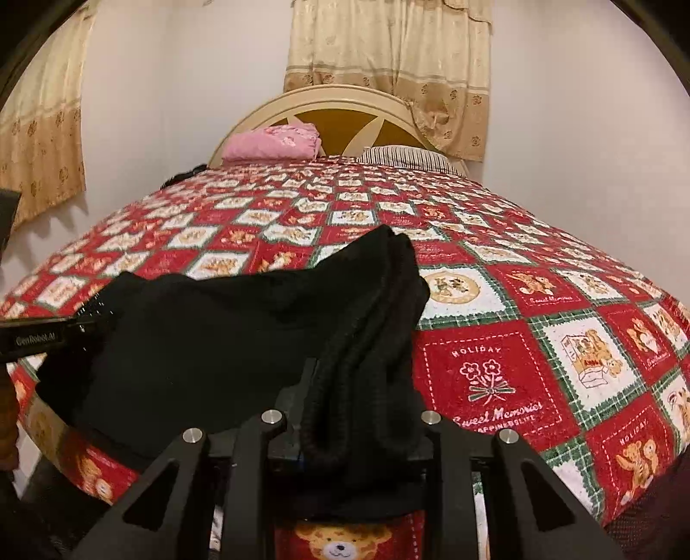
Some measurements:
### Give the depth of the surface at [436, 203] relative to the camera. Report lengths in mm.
661 mm

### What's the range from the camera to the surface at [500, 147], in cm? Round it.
148 cm

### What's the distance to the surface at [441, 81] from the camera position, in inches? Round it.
52 in

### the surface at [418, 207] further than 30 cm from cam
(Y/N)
Y

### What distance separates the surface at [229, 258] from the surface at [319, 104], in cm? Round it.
167 cm

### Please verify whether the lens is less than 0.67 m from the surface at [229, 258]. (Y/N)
Y

